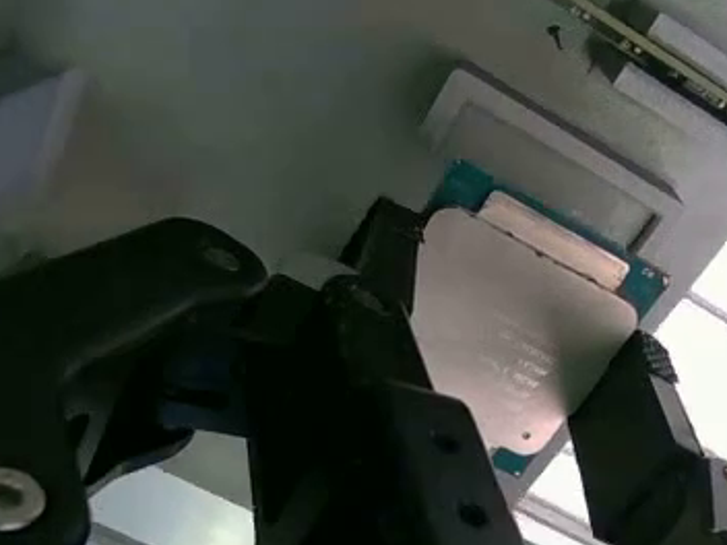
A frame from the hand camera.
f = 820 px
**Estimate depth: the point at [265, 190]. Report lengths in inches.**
7.6 in.

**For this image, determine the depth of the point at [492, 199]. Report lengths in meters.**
0.141 m.

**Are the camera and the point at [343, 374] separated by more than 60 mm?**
Yes.

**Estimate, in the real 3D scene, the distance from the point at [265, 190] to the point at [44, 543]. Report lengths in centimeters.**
13.5 cm.

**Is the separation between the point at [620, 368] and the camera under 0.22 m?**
Yes.

